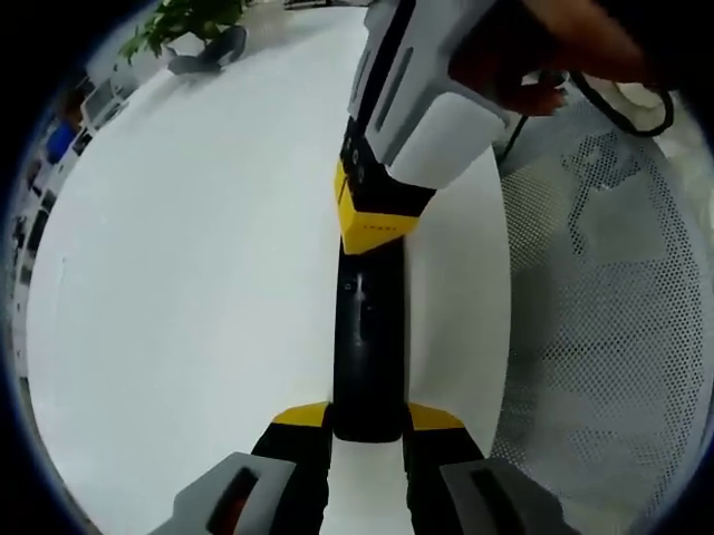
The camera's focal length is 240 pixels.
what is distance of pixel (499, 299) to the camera approximately 14.5 cm
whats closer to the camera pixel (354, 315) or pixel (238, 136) pixel (354, 315)
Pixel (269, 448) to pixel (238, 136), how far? approximately 25.2 cm
